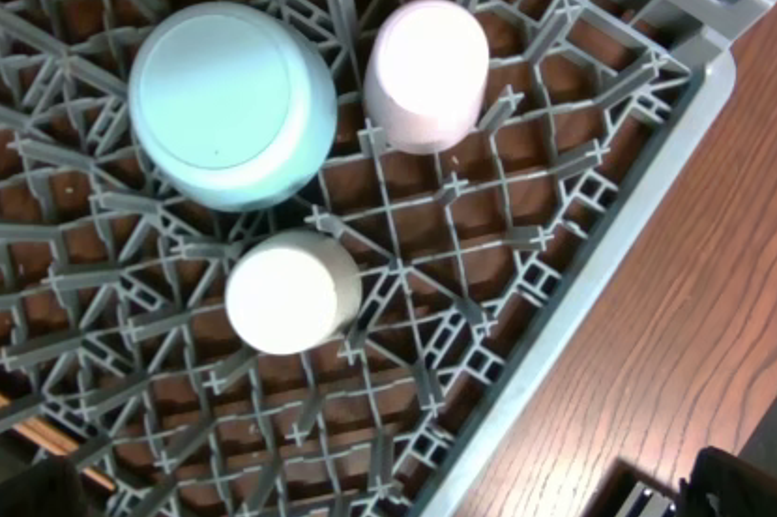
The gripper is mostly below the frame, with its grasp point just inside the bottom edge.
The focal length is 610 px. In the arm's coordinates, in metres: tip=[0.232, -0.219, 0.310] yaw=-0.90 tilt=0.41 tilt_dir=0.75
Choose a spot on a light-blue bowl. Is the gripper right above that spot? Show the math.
Light-blue bowl: at (231, 79)
Where the gripper would land: (391, 325)
Gap right in the picture ≈ -0.084 m
Gap up in the picture ≈ 0.136 m
Picture right, in the arm's axes = (cos(yaw), sin(yaw)) = (cos(-0.90), sin(-0.90)) = (0.622, -0.783)
Picture up, in the arm's axes = (-sin(yaw), cos(yaw)) = (0.783, 0.622)
Move = gap right · picture right + gap up · picture up = -0.084 · (0.622, -0.783) + 0.136 · (0.783, 0.622) = (0.054, 0.150) m
Goal = tip + move = (0.232, -0.219) + (0.054, 0.150) = (0.286, -0.069) m
Distance to move = √(0.054² + 0.150²) = 0.159 m
Lined up (within 0.02 m)? 0.159 ≥ 0.02, so no
